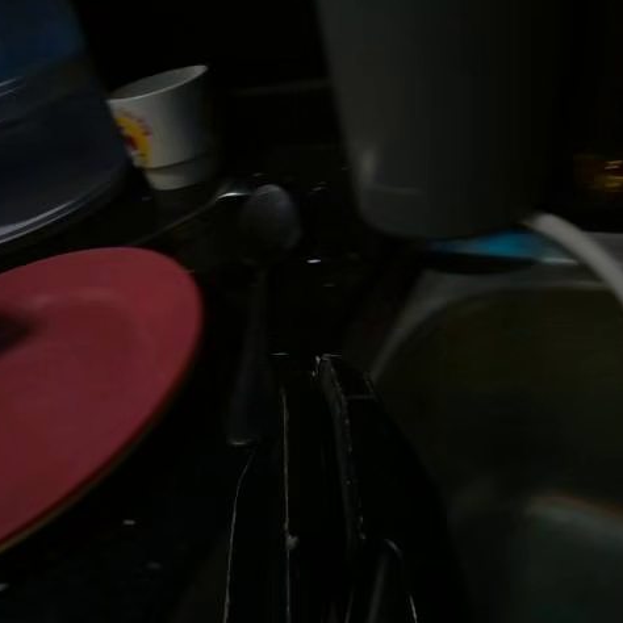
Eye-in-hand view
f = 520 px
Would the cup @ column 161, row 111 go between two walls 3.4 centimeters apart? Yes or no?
no
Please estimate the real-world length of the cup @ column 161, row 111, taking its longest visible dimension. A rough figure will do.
10 centimeters
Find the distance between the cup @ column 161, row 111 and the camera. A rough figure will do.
40 centimeters
